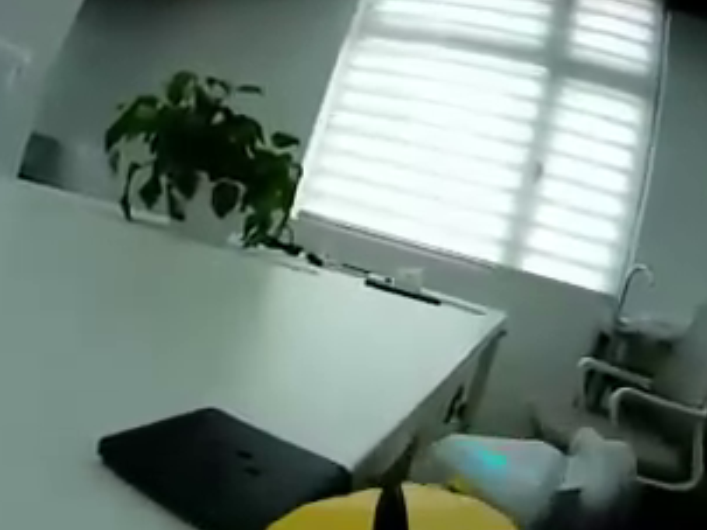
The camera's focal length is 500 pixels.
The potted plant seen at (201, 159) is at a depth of 88.8 cm.
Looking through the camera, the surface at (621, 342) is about 184.3 cm away.
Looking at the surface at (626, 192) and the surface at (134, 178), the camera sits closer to the surface at (134, 178).
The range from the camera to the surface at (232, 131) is 90.8 cm.
